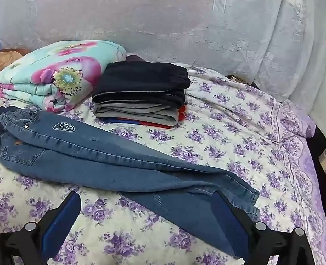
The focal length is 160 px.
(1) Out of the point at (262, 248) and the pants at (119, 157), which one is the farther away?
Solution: the pants at (119, 157)
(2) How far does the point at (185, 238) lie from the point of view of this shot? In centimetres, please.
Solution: 22.9 cm
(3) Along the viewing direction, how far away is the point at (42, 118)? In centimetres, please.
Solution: 29.9 cm
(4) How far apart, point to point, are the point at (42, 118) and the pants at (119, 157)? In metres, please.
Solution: 0.220 m
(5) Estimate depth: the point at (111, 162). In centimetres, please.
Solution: 27.4 cm
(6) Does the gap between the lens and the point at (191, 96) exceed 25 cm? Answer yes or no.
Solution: yes
